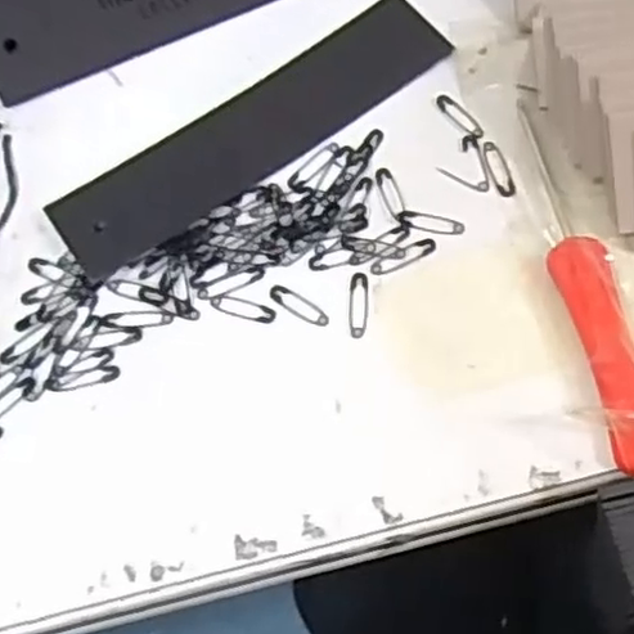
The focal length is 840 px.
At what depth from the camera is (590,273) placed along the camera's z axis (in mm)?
210

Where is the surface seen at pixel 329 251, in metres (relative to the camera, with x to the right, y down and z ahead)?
(0.005, -0.018, 0.238)

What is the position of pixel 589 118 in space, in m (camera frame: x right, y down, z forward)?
(0.073, -0.053, 0.215)

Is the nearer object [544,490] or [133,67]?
[544,490]

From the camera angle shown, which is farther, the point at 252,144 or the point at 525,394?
the point at 252,144

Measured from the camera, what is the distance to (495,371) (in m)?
0.211

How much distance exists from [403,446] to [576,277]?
63 mm

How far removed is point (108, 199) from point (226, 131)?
0.130 ft

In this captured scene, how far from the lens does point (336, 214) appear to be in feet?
0.793

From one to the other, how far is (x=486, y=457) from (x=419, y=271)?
5.6 cm

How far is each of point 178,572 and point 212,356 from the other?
56mm

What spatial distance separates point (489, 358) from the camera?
21.3cm

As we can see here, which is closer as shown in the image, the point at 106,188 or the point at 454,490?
the point at 454,490

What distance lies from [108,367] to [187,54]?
10.6 centimetres

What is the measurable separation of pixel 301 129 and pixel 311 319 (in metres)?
0.062

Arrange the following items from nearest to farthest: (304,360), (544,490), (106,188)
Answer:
(544,490) < (304,360) < (106,188)

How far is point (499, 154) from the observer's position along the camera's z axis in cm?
23.8

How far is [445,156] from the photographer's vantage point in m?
0.241

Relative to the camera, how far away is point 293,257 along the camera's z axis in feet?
0.786

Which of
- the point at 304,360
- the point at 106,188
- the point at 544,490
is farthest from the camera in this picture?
the point at 106,188

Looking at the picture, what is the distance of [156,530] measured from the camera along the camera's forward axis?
8.52 inches

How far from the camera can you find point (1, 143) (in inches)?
10.95

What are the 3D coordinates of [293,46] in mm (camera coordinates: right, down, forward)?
(-6, -85, 272)
